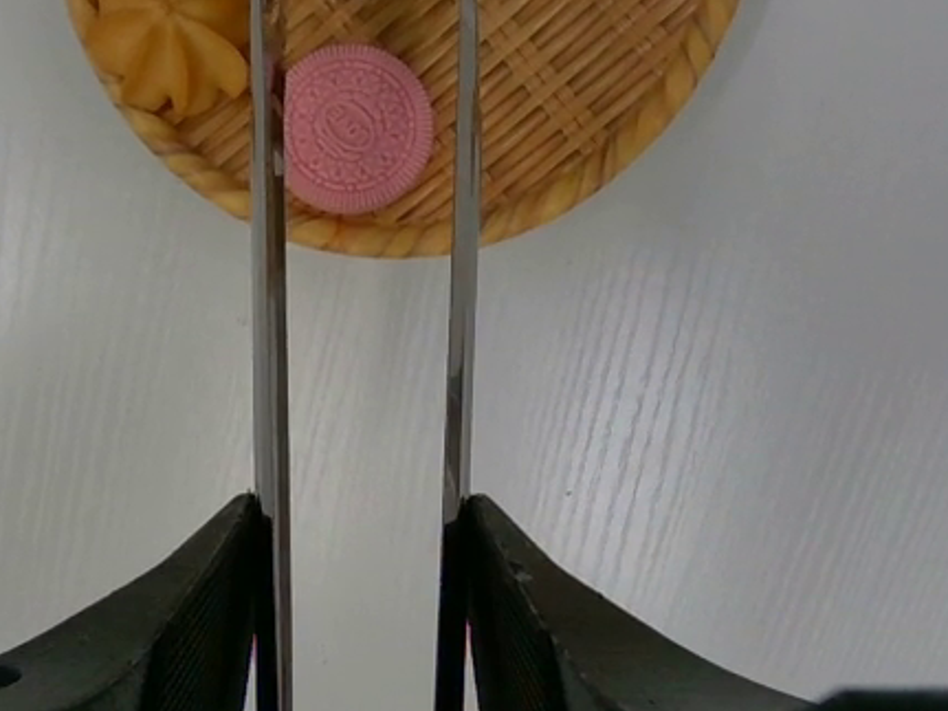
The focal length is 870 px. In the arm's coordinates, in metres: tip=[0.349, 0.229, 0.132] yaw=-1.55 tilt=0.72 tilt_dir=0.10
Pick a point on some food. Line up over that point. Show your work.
Food: at (355, 128)
Spot straight below the gripper: (387, 398)
Error right in the picture: about -0.008 m
Error up in the picture: about 0.075 m
Picture right, in the arm's axes = (cos(yaw), sin(yaw)) = (cos(-1.55), sin(-1.55)) = (0.021, -1.000)
Picture up, in the arm's axes = (-sin(yaw), cos(yaw)) = (1.000, 0.021)
Move = error right * picture right + error up * picture up = -0.008 * (0.021, -1.000) + 0.075 * (1.000, 0.021) = (0.075, 0.010) m
New position = tip + move = (0.349, 0.229) + (0.075, 0.010) = (0.424, 0.239) m
Distance to move = sqrt(0.075^2 + 0.010^2) = 0.076 m
Lined up before the move (within 0.02 m)? 0.076 >= 0.02, so no
